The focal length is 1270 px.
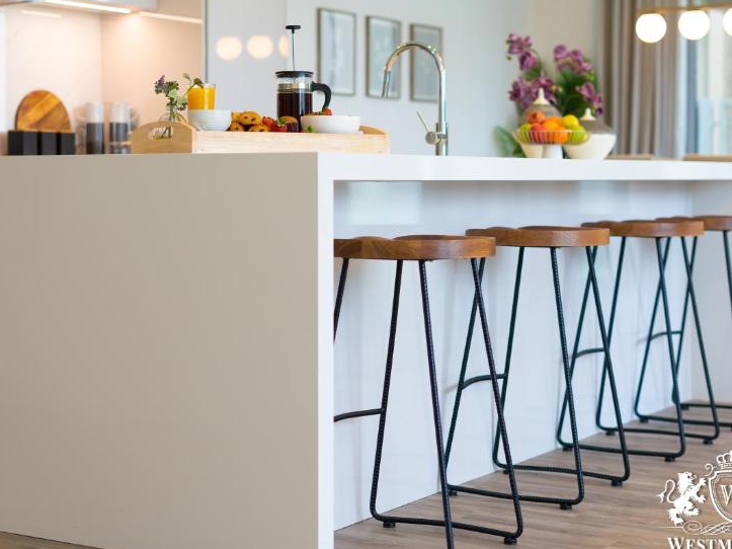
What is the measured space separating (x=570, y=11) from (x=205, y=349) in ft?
25.2

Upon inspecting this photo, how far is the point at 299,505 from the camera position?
2695mm

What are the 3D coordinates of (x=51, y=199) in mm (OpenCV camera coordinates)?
(-762, -182, 3052)

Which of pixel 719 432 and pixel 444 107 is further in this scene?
pixel 719 432

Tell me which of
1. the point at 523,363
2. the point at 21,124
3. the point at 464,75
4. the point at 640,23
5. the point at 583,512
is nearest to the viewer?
the point at 583,512

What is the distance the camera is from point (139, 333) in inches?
115

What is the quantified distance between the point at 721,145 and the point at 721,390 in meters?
5.10

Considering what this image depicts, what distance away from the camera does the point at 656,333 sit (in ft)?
15.6

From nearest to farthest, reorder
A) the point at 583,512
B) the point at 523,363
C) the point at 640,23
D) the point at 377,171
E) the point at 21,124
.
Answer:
the point at 377,171 < the point at 583,512 < the point at 523,363 < the point at 21,124 < the point at 640,23

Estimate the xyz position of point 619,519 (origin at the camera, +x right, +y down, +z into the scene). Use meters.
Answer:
(0.65, 0.63, 3.28)

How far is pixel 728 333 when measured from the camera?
5.02m

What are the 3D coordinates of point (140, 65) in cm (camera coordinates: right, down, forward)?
(-106, -98, 594)

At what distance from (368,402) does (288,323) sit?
2.21 feet

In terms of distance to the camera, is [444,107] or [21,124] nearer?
[444,107]

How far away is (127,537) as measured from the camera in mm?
2973

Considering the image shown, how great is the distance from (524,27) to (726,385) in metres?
5.33

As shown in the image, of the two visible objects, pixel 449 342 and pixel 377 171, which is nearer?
pixel 377 171

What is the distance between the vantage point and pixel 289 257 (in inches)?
105

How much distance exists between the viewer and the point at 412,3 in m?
8.33

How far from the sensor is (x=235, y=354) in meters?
2.78

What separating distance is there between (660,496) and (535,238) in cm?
82

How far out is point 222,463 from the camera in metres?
2.82

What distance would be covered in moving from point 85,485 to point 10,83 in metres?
3.04
